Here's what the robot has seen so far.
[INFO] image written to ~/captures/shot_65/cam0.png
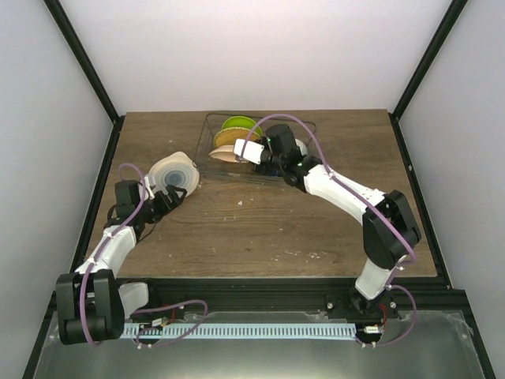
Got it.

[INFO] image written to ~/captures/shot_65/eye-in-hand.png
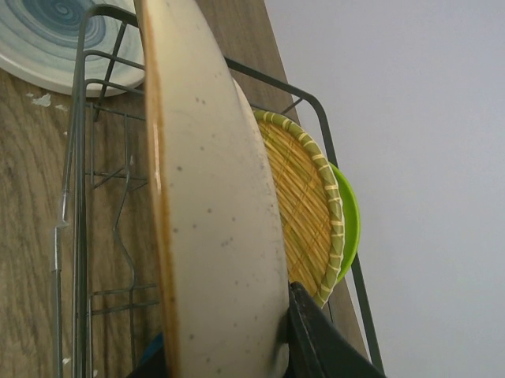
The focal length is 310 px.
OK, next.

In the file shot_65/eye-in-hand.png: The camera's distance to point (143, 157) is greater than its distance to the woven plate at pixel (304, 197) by 4.5 inches.
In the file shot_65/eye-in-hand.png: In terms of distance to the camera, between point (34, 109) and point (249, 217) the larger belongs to point (34, 109).
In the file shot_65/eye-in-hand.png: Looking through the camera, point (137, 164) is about 12.0 inches away.
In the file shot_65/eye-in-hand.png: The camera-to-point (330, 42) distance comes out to 18.9 inches.
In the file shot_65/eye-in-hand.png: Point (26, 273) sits 8.7 inches from the camera.
